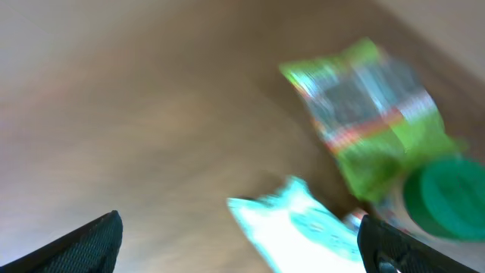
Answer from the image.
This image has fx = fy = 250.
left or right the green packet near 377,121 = right
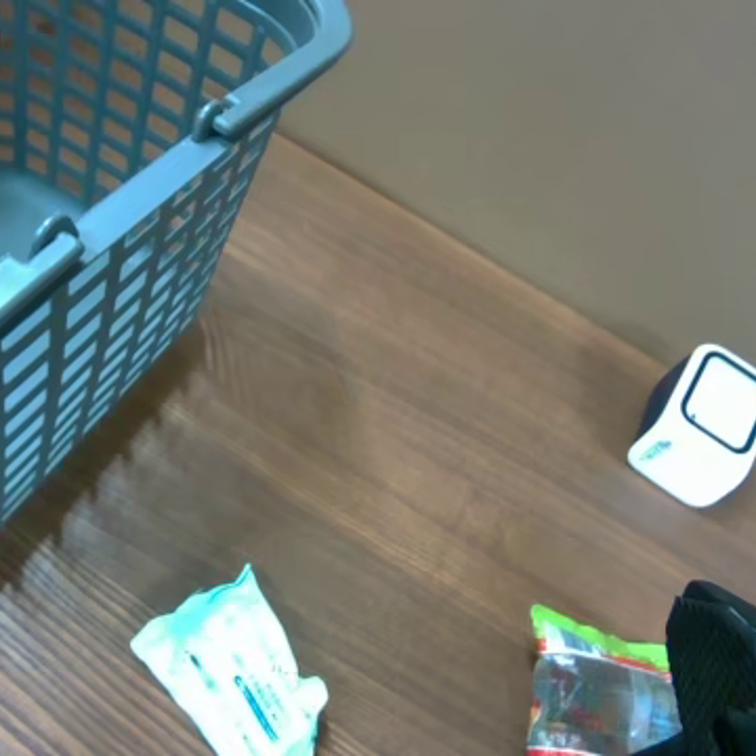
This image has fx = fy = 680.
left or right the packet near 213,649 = left
